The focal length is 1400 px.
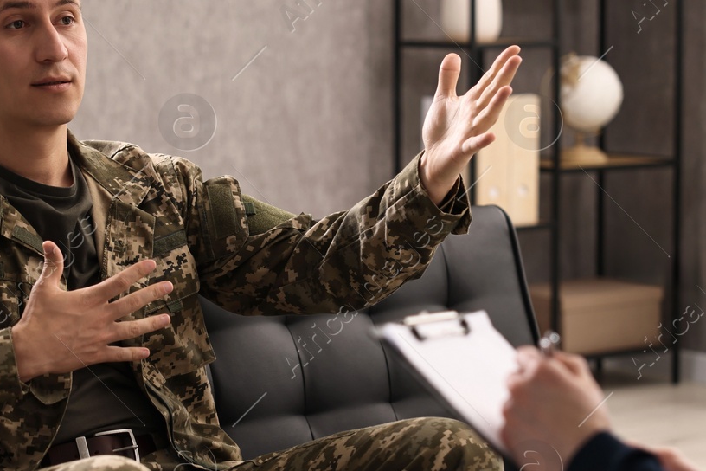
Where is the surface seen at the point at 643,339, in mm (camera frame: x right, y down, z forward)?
(1014, 364, 4858)

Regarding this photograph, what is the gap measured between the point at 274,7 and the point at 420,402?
2243mm

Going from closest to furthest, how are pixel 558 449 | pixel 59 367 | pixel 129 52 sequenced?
pixel 558 449 → pixel 59 367 → pixel 129 52

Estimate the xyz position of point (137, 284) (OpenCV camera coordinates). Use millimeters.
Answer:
(-307, 70, 1993)

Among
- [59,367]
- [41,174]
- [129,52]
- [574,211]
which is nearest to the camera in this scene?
[59,367]

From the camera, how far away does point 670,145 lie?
4.91 metres

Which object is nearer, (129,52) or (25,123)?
(25,123)

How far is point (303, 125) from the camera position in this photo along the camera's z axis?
173 inches

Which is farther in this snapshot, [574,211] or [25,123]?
[574,211]

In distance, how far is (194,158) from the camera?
4.22 meters

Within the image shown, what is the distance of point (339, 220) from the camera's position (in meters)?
2.08

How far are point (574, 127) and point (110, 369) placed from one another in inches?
121

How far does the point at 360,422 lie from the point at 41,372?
0.69 m

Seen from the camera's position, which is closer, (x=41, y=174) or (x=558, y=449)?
(x=558, y=449)

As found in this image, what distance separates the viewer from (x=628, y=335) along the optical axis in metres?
4.80

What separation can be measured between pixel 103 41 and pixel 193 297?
2.09 metres

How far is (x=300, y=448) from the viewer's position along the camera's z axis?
1.91 m

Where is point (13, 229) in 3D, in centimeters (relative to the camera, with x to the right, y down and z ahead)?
(-46, -1, 190)

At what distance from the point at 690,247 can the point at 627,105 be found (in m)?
0.57

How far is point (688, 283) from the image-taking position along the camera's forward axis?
4.91m

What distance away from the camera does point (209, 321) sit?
2.18 m

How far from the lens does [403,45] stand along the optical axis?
448 cm

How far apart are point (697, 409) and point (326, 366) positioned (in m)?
2.49
